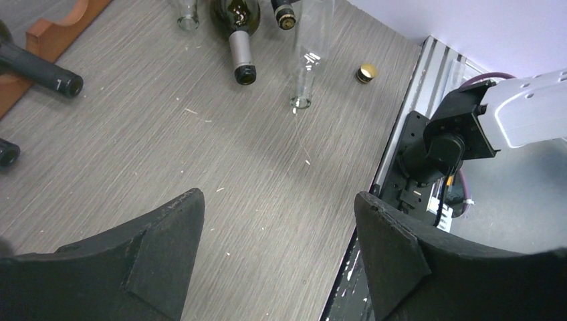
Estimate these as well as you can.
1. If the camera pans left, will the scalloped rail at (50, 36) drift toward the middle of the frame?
yes
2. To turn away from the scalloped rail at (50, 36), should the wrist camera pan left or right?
right
